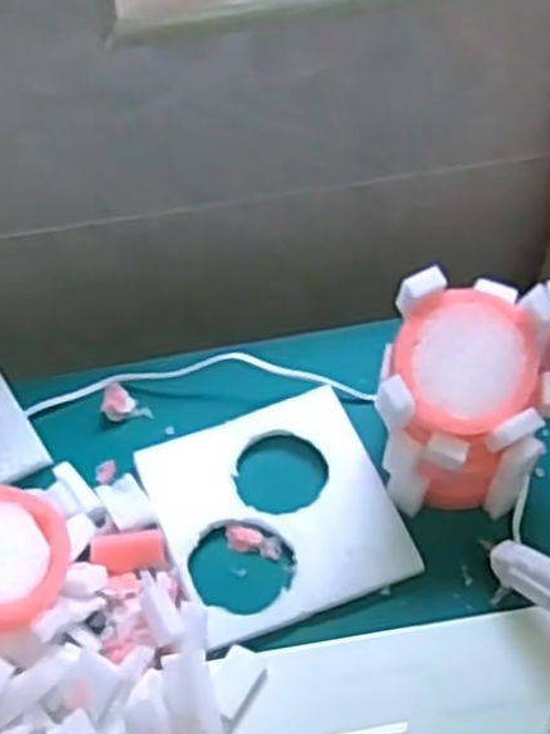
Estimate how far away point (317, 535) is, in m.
0.732
